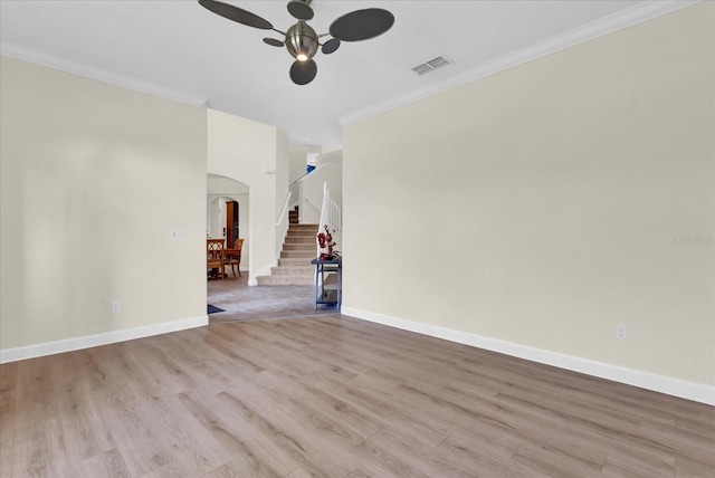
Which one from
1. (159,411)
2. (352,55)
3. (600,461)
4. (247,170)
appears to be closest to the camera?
(600,461)

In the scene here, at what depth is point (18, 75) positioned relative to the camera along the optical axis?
10.6 feet

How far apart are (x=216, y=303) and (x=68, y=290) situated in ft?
8.25

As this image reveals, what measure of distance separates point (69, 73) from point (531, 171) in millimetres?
4831

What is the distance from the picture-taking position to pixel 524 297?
10.7ft

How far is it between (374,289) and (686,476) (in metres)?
3.35

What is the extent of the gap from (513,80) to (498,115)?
345 mm

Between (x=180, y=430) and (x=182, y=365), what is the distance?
115 centimetres

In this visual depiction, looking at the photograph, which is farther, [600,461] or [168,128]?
[168,128]

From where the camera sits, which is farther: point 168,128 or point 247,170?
point 247,170

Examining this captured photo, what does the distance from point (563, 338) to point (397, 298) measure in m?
1.93

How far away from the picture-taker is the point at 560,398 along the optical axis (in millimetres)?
2477

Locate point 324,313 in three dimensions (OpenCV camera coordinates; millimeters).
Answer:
(-507, 1142, 5094)

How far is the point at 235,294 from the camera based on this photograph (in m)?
6.66

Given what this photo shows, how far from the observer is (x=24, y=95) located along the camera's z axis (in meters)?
3.23

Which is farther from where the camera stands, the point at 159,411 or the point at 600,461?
the point at 159,411

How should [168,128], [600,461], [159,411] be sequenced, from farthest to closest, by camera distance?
[168,128]
[159,411]
[600,461]

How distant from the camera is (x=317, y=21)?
2812 millimetres

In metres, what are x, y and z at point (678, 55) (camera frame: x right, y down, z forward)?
(2.44, -1.39, 2.51)

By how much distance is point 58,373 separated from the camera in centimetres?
290

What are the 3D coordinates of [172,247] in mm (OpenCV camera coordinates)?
(-2340, 106, 4195)

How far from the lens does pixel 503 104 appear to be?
342cm

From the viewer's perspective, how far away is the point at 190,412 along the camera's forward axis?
2.26 meters
